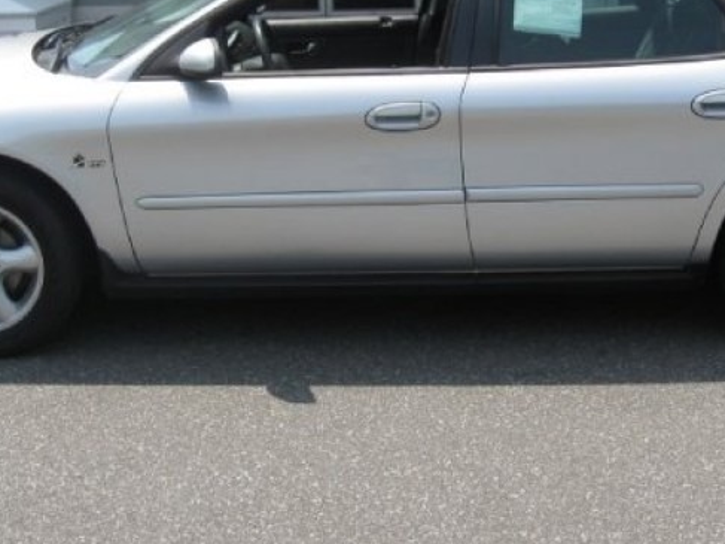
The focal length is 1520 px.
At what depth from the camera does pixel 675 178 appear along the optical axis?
16.9 ft

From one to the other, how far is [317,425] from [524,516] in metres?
0.92

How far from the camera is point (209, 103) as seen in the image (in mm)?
5153

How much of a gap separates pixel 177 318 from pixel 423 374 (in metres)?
1.15

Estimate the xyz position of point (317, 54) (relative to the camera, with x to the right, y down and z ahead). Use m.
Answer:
(-0.18, -0.89, 6.21)

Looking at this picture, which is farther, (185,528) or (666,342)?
(666,342)

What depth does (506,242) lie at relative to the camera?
5.24 meters

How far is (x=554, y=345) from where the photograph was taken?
18.1 feet

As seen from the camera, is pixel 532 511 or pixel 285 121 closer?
pixel 532 511

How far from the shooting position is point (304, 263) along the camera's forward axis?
5289 millimetres

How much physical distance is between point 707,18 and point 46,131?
7.61ft

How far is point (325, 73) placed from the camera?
5.23 meters

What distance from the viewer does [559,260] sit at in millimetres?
5287

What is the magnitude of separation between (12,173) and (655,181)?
221 cm

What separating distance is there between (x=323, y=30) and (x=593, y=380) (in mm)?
2034

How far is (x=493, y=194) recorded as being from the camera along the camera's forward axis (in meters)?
5.17

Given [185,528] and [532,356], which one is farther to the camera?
[532,356]

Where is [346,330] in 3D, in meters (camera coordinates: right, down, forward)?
(-0.06, 0.22, 5.72)

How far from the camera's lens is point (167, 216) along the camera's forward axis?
5.23m

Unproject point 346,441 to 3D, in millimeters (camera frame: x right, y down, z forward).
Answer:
(-49, 513, 4651)

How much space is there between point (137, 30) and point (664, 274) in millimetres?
2095
